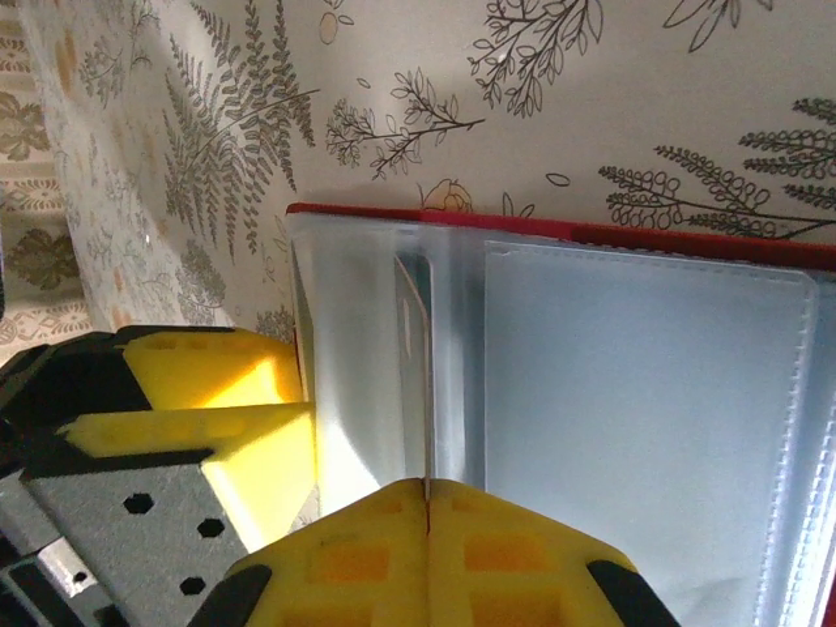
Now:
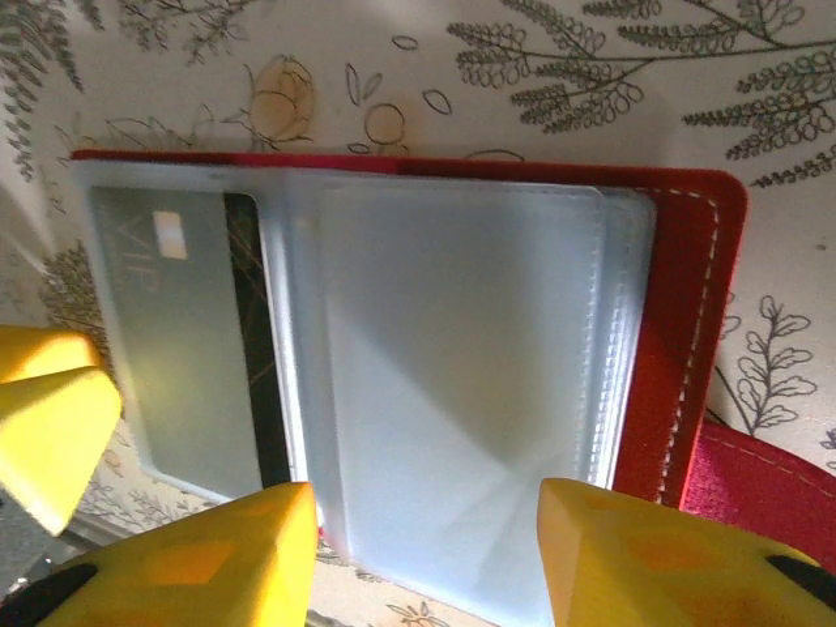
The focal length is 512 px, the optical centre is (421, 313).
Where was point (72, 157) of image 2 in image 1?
[284, 239]
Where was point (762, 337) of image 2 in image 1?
out of view
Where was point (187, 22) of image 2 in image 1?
[375, 145]
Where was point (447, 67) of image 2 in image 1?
[596, 205]
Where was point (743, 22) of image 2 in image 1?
out of view
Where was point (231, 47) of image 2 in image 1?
[408, 168]
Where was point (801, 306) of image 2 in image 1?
out of view
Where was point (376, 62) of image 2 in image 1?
[530, 193]
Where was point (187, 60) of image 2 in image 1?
[373, 175]
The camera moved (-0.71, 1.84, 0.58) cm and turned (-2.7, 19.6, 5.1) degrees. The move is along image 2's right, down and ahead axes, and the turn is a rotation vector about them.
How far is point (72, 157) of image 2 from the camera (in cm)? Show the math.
In image 1: (284, 239)
Lens distortion: small
Without the rotation = (284, 239) rotated by (2.7, -19.6, -5.1) degrees = (57, 222)
Disparity in y = 222 - 157 = 65 px
Pixels from centre = 222 - 313 = -91 px
Depth = (focal length × move down - pixels from centre × move ahead) / disparity = (512 × 1.84 - (-91) × 0.58) / 65 = (942.08 - (-52.78)) / 65 = 994.86 / 65 = 15.3 cm
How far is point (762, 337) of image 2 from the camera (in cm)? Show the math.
In image 1: out of view, so can't triangulate
Estimated depth ≈ 8.0 cm
